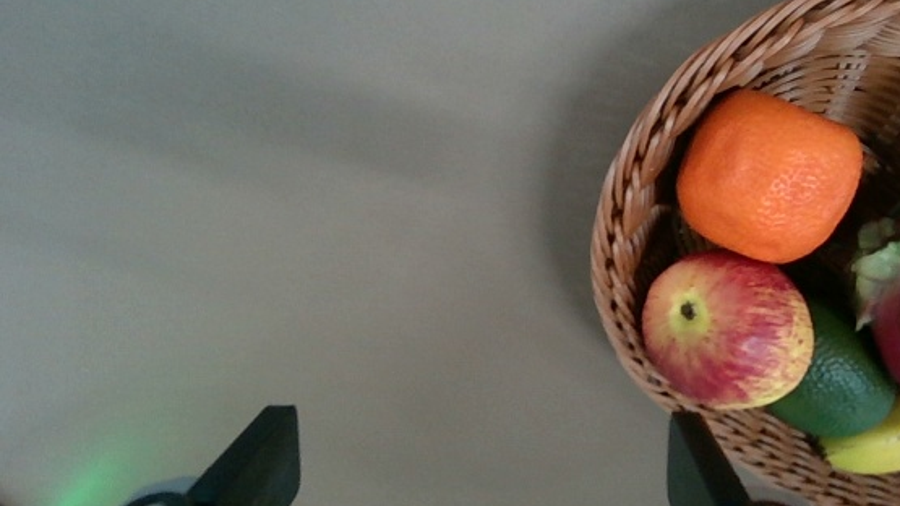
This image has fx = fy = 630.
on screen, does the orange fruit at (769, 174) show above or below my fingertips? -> above
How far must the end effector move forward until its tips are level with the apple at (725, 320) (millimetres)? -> 93 mm
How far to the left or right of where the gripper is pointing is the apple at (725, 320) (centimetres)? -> right 9.2 cm
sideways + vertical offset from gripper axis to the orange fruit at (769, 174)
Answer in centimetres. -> right 10.7 cm and up 6.9 cm
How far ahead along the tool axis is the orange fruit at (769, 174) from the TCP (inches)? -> 3.5 in
